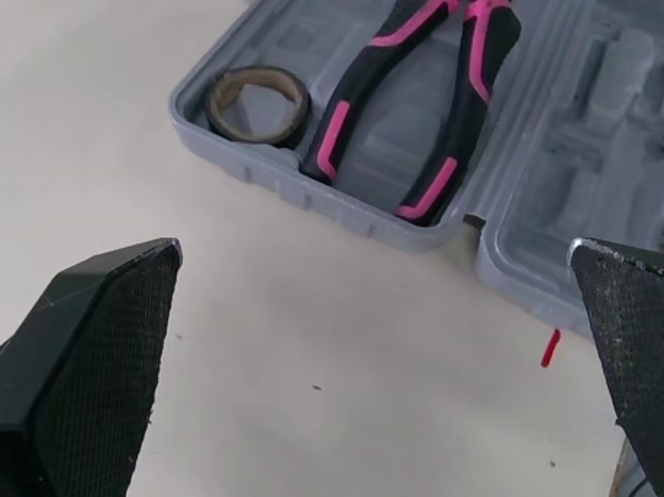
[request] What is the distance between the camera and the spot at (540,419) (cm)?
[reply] approx. 18.9 centimetres
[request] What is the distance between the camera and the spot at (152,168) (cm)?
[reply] approx. 21.7 centimetres
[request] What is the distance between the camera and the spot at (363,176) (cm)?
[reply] approx. 22.1 centimetres
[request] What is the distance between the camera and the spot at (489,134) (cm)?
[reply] approx. 22.8 centimetres
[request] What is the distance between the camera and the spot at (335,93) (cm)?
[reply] approx. 21.3 centimetres
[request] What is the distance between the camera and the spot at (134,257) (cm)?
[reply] approx. 8.5 centimetres
